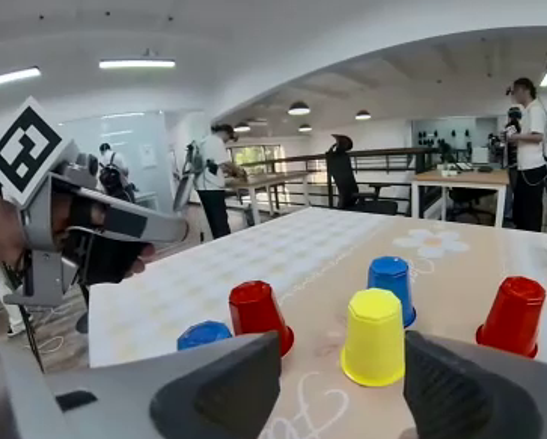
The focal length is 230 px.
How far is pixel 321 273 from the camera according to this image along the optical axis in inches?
15.99

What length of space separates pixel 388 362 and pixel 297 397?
0.303 ft

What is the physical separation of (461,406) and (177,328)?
14.38 inches

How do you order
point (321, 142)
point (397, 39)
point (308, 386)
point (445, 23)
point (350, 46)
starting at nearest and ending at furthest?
point (308, 386) → point (445, 23) → point (397, 39) → point (350, 46) → point (321, 142)

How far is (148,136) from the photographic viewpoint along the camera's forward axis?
425.3cm

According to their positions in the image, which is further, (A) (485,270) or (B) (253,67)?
(B) (253,67)

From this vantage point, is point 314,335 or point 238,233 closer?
point 314,335

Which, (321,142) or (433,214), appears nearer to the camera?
(433,214)

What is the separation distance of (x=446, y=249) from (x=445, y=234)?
92mm

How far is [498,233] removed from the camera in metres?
0.377

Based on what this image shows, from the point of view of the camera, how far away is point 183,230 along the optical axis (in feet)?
0.755

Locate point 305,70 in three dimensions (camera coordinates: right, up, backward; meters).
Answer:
(0.311, 1.985, -2.733)

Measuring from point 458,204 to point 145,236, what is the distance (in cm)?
321.1

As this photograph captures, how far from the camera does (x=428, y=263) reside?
1.139 feet

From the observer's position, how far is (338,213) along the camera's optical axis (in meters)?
0.790

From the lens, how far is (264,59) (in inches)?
127.18

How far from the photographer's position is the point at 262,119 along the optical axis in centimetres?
519.9

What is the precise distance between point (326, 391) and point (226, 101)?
492.8 centimetres

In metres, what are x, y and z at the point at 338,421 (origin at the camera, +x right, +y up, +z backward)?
(0.042, -0.173, -0.150)

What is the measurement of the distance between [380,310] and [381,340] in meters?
0.027

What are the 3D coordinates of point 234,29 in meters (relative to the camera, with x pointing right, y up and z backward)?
(-0.854, 3.099, -3.297)

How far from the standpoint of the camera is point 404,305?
0.222m

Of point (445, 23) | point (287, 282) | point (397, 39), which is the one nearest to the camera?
point (287, 282)
